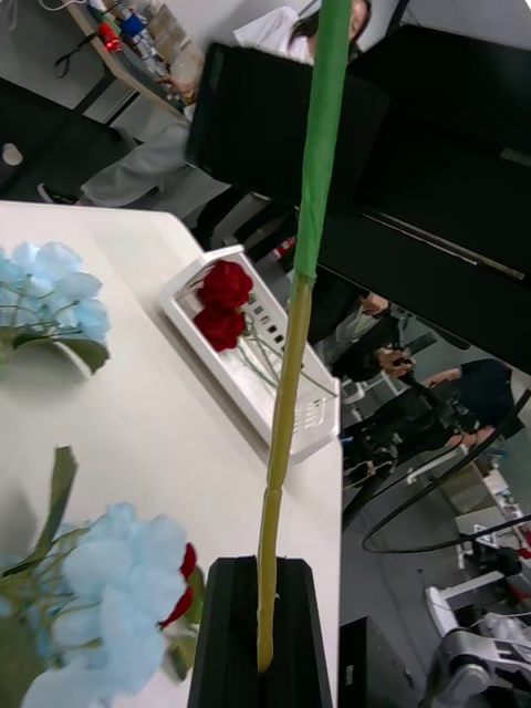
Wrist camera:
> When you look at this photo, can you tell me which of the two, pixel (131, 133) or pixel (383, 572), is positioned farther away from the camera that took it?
Pixel (131, 133)
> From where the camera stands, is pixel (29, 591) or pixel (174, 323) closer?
Pixel (29, 591)
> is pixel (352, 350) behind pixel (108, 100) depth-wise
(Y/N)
N
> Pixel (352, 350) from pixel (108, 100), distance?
Around 2.69 meters
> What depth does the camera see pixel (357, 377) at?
Around 1.85 meters
